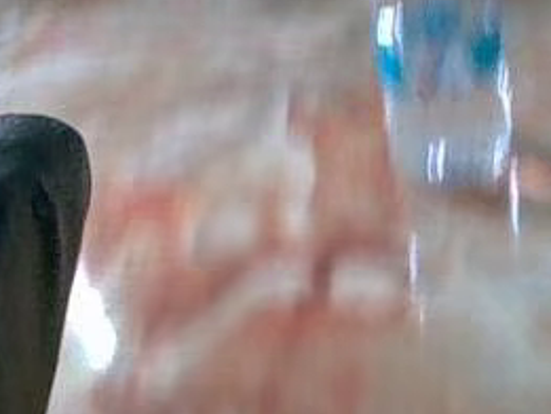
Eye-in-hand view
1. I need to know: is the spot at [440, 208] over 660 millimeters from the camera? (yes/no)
No
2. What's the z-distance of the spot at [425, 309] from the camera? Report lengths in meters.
About 0.283 meters
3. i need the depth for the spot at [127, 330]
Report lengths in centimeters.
About 31.1 centimeters
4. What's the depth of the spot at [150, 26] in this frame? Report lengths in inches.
About 23.9 inches
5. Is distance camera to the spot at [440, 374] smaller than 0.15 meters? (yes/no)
No
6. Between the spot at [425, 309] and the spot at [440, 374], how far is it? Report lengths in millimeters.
About 30 millimeters
